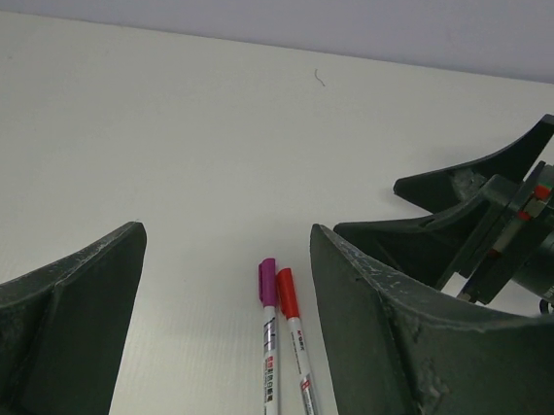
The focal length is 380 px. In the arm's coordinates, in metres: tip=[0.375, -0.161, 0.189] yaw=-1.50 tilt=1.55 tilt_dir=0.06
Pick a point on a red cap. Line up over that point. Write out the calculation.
Red cap: at (285, 275)
Where the gripper would land: (219, 359)
Offset right in the image ≈ 0.051 m
Offset up in the image ≈ 0.065 m
Image right, in the arm's axes = (cos(yaw), sin(yaw)) = (cos(-1.50), sin(-1.50)) = (0.071, -0.997)
Image up, in the arm's axes = (-sin(yaw), cos(yaw)) = (0.997, 0.071)
Move = offset right × image right + offset up × image up = 0.051 × (0.071, -0.997) + 0.065 × (0.997, 0.071) = (0.068, -0.046) m
Goal = tip + move = (0.375, -0.161) + (0.068, -0.046) = (0.443, -0.207) m
Length of the move = √(0.068² + (-0.046)²) = 0.082 m
Lined up already (within 0.02 m)? 0.082 ≥ 0.02, so no
